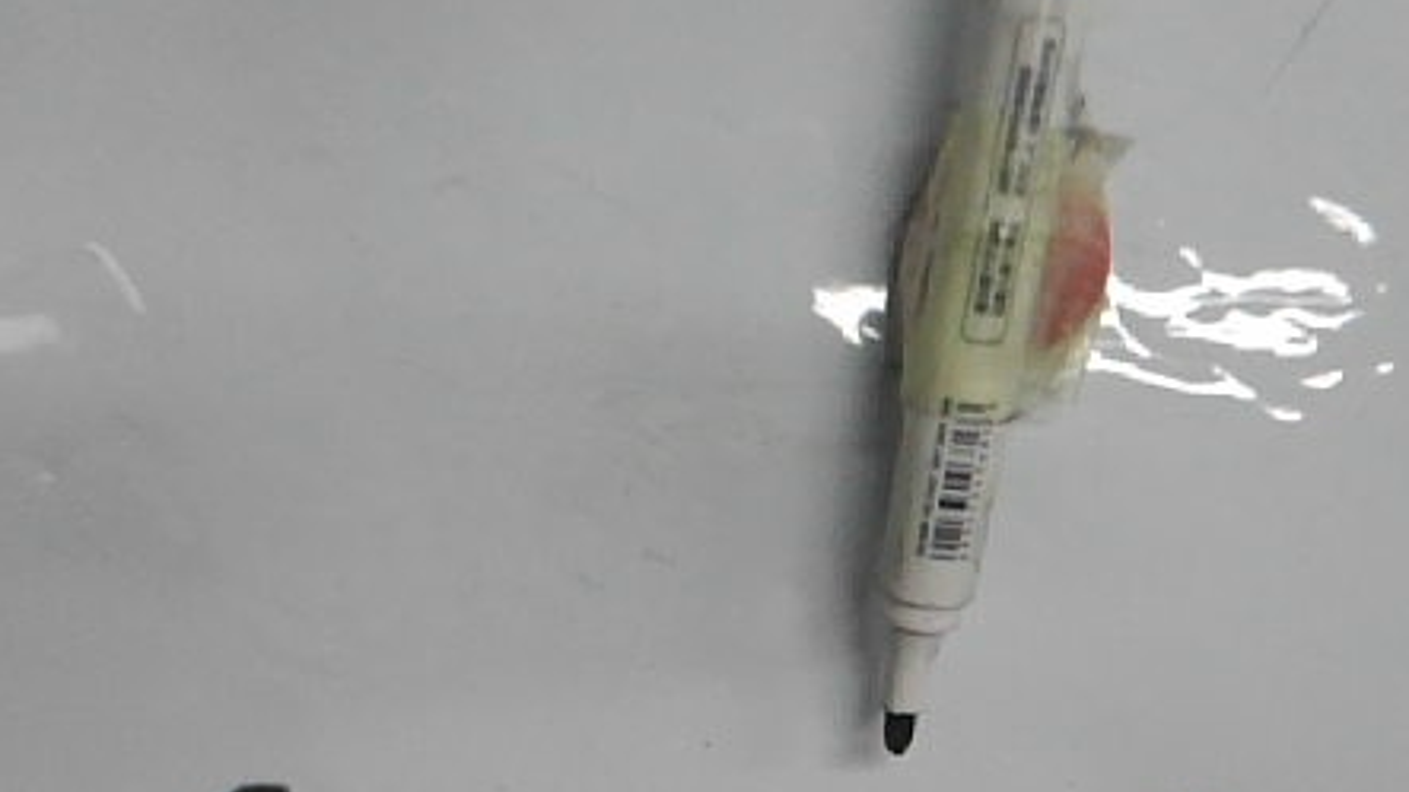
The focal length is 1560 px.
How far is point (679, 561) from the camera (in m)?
0.24
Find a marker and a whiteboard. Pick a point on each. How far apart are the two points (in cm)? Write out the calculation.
Marker: at (1009, 249), depth ≈ 21.4 cm
Whiteboard: at (310, 205), depth ≈ 23.3 cm
Difference across the image ≈ 10.1 cm
Depth difference = 23.3 - 21.4 = 1.9 cm
Distance = √(difference across the image² + depth difference²) = √(10.1² + 1.9²) = 10.3 cm
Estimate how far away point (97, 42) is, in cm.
22.8
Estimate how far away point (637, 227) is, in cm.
23.5
